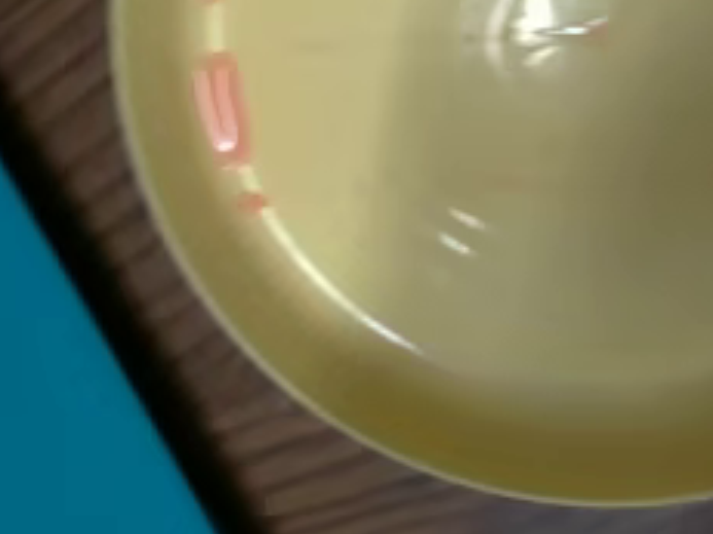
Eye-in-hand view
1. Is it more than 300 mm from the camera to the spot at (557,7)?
no
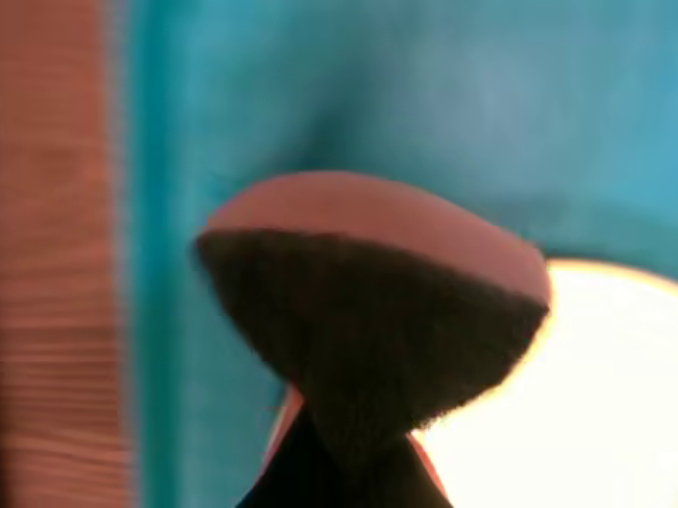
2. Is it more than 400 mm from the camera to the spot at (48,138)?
no
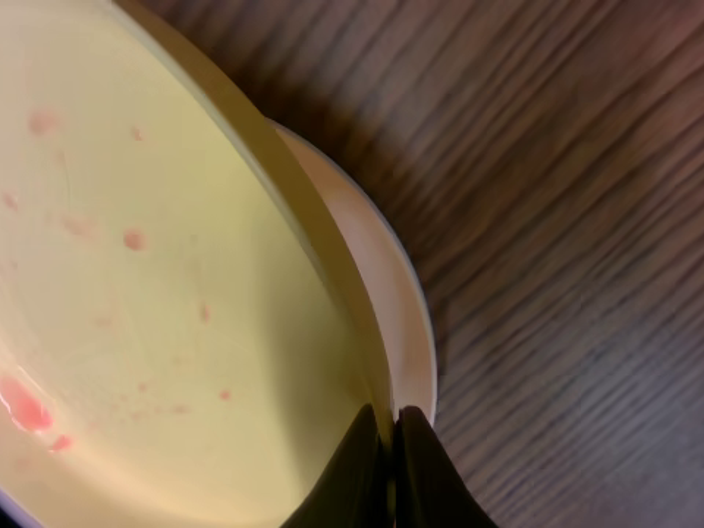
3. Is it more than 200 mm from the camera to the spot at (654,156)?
no
